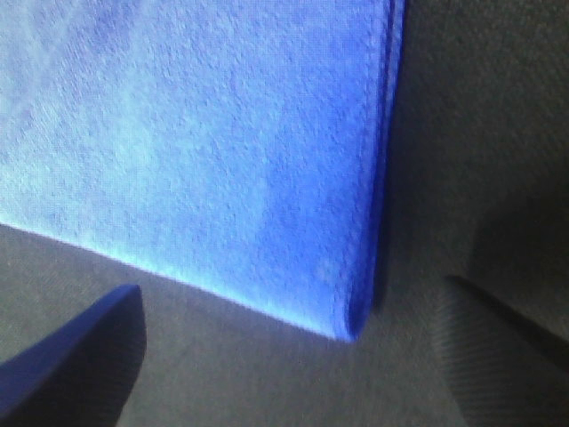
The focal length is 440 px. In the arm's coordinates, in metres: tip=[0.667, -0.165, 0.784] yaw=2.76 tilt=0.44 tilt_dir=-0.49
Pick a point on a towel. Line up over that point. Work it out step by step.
Towel: pixel (194, 141)
Spot straight below the gripper: (320, 268)
Error right in the image ≈ -0.053 m
Error up in the image ≈ 0.036 m
Image right, in the arm's axes = (cos(yaw), sin(yaw)) = (cos(2.76), sin(2.76)) = (-0.928, 0.372)
Image up, in the arm's axes = (-sin(yaw), cos(yaw)) = (-0.372, -0.928)
Move = error right × image right + error up × image up = -0.053 × (-0.928, 0.372) + 0.036 × (-0.372, -0.928) = (0.036, -0.053) m
Target = tip + move = (0.667, -0.165) + (0.036, -0.053) = (0.703, -0.218) m
Length of the move = √(0.036² + (-0.053)²) = 0.064 m
Lined up to begin with (within 0.02 m)? 0.064 ≥ 0.02, so no
